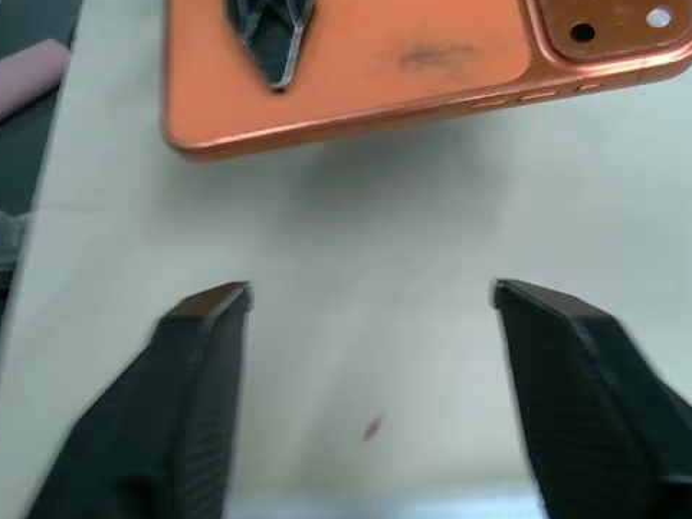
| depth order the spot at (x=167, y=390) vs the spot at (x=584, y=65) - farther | spot at (x=584, y=65) |
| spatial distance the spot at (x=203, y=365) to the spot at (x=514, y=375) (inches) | 2 |
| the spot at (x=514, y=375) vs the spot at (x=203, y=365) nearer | spot at (x=203, y=365) |
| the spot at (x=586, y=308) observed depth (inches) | 3 |
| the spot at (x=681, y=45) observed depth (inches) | 6 |
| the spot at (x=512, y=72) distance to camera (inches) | 6 |
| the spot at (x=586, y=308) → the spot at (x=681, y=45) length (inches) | 4 |
